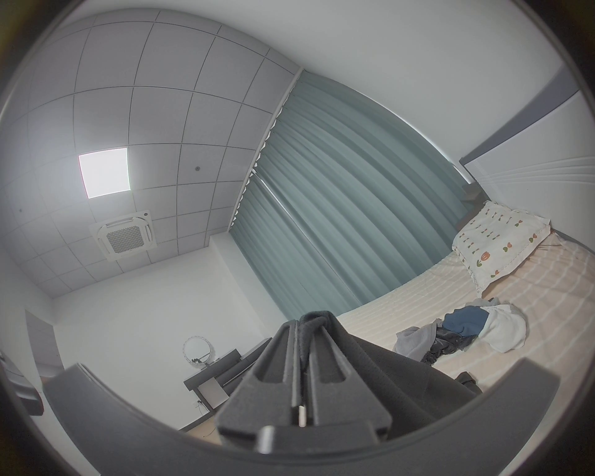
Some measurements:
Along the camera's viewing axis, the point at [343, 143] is 1522mm out.
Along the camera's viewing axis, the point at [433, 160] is 1053mm out.
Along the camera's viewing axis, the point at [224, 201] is 2715mm out.
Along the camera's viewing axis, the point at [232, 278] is 2985mm out.
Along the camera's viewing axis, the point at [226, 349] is 2395mm out.
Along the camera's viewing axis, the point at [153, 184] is 1542mm out.
